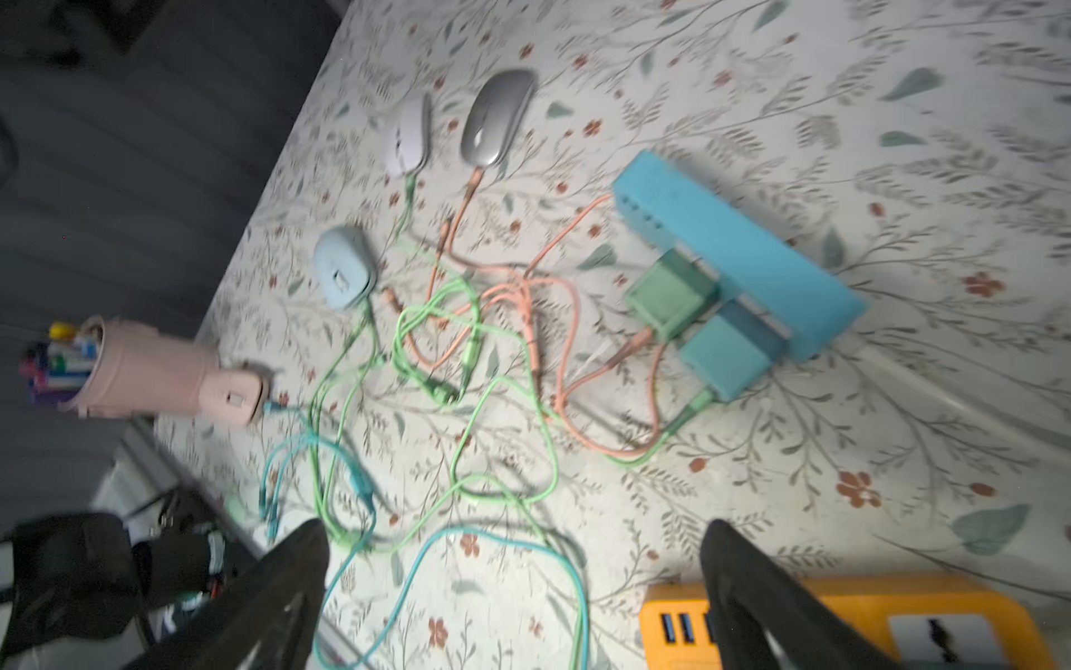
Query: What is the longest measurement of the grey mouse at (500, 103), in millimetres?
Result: About 107 mm.
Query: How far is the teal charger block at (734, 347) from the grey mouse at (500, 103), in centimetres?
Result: About 30.6 cm.
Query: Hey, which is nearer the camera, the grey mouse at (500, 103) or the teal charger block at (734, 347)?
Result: The teal charger block.
